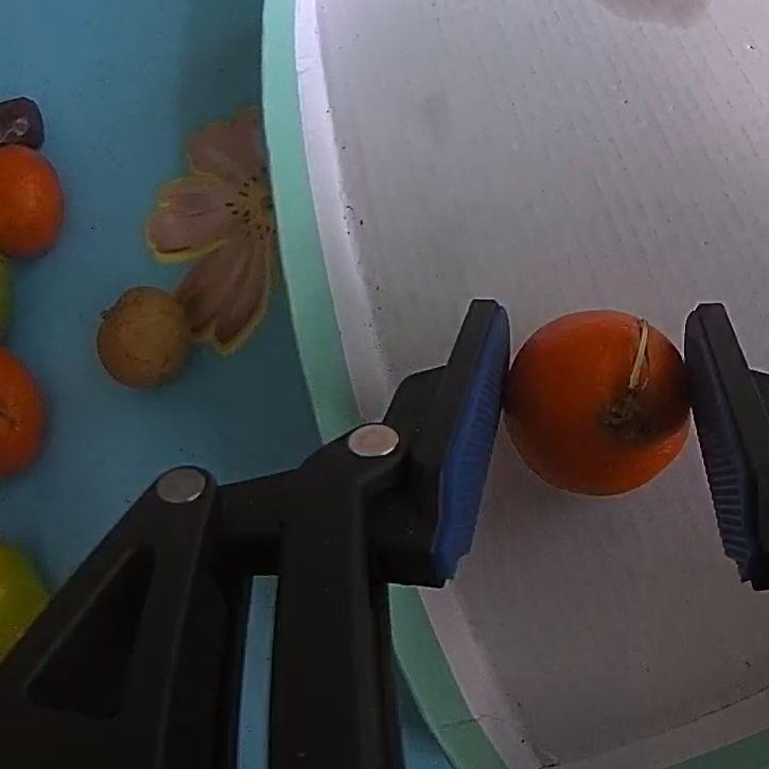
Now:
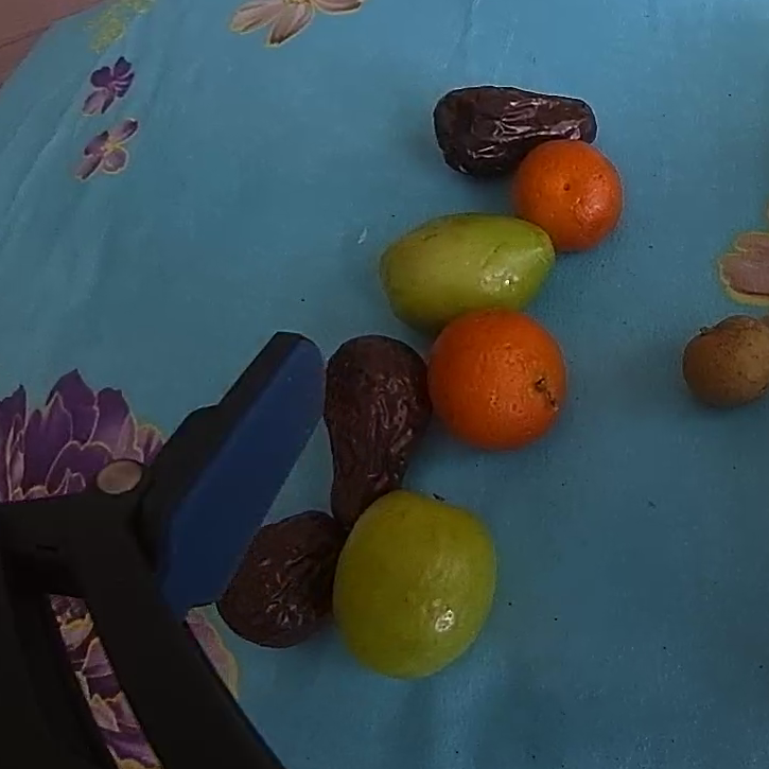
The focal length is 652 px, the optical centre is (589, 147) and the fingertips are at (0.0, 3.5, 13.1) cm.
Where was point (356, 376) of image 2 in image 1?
out of view
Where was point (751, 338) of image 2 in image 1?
[131, 315]
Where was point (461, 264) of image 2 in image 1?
out of view
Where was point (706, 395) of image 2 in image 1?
[125, 380]
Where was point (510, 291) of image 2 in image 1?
out of view
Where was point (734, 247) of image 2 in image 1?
[158, 204]
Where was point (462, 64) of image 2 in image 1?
out of view
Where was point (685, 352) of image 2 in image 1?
[99, 341]
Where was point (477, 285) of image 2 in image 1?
out of view
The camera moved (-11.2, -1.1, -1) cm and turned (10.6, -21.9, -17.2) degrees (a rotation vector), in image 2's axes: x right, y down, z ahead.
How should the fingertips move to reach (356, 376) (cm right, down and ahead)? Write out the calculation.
Same point in image 1: out of view, so can't triangulate
Estimated depth ≈ 16.2 cm
Right of the camera ≈ -6.3 cm
Down from the camera ≈ 6.2 cm
From the fingertips = (right, down, depth) − fingertips = (-6.3, 6.2, 16.2) − (0.0, 3.5, 13.1) = (-6.3, 2.7, 3.1) cm
Between the fingers? no
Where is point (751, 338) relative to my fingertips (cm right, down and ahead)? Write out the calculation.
Same point in image 1: (131, 315)
Lens distortion: too large to triangulate
Estimated depth ≈ 16.4 cm
Right of the camera ≈ 4.3 cm
Down from the camera ≈ 5.1 cm
From the fingertips = (right, down, depth) − fingertips = (4.3, 5.1, 16.4) − (0.0, 3.5, 13.1) = (4.3, 1.6, 3.3) cm
Between the fingers? no
